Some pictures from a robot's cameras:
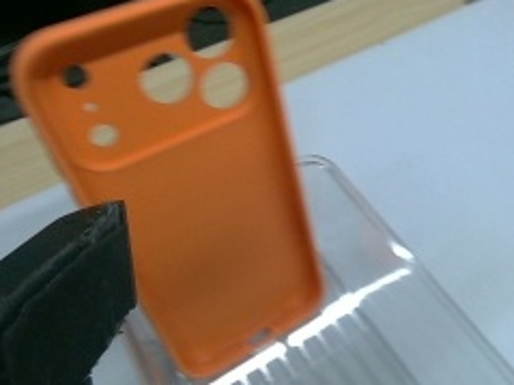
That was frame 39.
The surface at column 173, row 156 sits 16.5 centimetres from the camera.
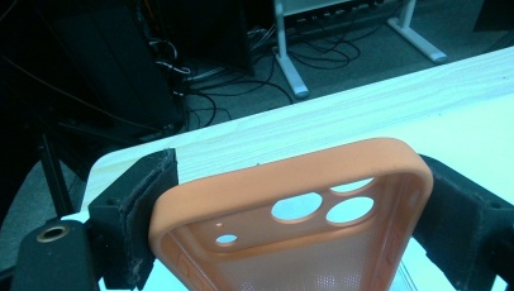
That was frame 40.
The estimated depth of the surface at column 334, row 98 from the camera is 36.0 centimetres.
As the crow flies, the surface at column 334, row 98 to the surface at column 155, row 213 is 32.5 centimetres.
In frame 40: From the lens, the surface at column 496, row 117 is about 27.3 centimetres away.
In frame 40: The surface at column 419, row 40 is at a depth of 147.6 centimetres.
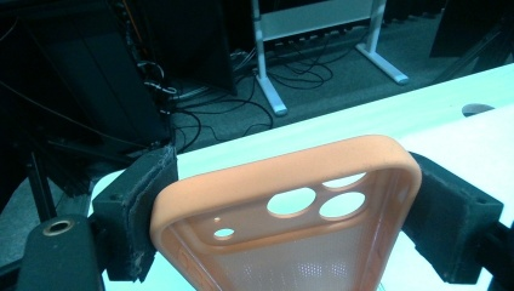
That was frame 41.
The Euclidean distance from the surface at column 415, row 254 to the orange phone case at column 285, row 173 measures 23.6 centimetres.
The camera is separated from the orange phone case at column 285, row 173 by 6.4 centimetres.
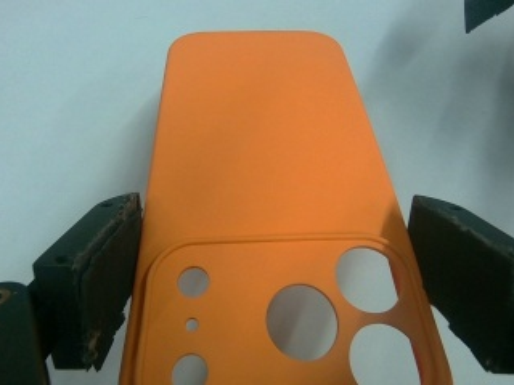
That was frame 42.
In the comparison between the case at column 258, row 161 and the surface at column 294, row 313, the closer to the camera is the case at column 258, row 161.
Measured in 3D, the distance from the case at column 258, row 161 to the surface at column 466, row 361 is 12.2 centimetres.
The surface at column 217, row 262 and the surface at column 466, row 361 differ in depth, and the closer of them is the surface at column 217, row 262.
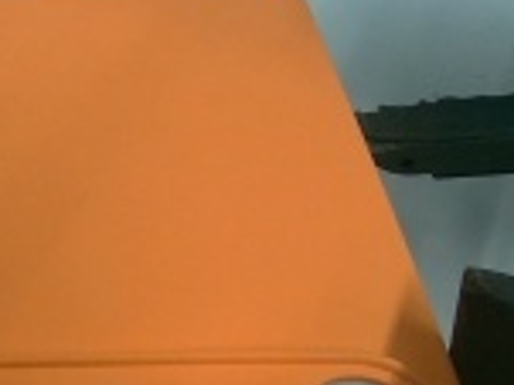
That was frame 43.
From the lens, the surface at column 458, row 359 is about 9.3 centimetres away.
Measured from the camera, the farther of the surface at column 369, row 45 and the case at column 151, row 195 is the surface at column 369, row 45.
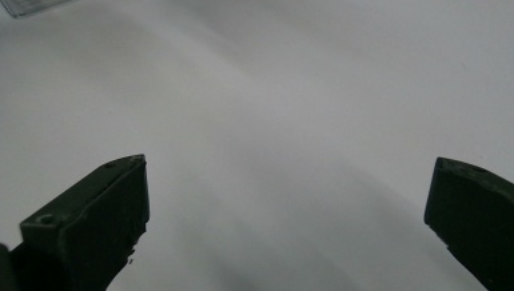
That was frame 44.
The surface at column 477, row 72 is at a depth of 21.1 centimetres.
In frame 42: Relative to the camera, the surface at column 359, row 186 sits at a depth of 9.3 centimetres.
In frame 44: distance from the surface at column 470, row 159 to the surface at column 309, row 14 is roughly 17.7 centimetres
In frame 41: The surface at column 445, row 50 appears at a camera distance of 133.9 centimetres.
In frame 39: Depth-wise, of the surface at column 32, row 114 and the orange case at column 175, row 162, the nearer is the surface at column 32, row 114.
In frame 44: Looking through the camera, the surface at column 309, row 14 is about 26.3 centimetres away.
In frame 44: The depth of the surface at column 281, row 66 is 21.8 centimetres.
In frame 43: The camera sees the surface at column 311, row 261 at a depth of 9.6 centimetres.
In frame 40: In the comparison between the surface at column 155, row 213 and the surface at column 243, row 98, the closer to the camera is the surface at column 155, row 213.
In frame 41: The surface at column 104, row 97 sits 104.7 centimetres from the camera.
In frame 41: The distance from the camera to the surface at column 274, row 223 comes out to 8.2 centimetres.
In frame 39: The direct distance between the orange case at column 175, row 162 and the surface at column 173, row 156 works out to 0.3 centimetres.
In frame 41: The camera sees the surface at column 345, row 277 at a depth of 11.9 centimetres.
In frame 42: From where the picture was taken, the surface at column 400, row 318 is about 7.7 centimetres away.
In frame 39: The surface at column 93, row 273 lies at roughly 7.7 centimetres from the camera.
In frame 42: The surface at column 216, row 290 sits 7.5 centimetres from the camera.
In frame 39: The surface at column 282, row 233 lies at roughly 20.1 centimetres from the camera.
